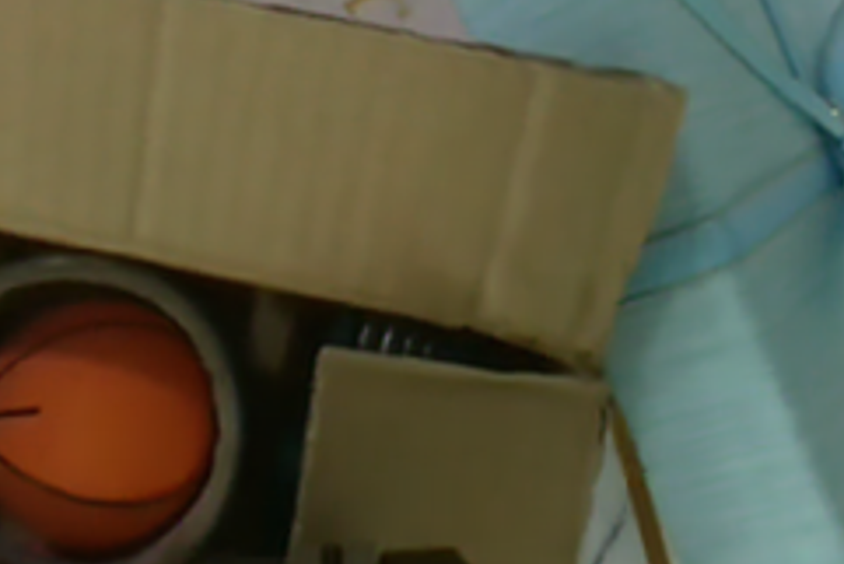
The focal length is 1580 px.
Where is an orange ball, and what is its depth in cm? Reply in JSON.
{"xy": [92, 401], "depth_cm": 36.9}
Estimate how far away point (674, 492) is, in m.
0.292
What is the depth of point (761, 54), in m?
0.333
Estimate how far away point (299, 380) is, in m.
0.403
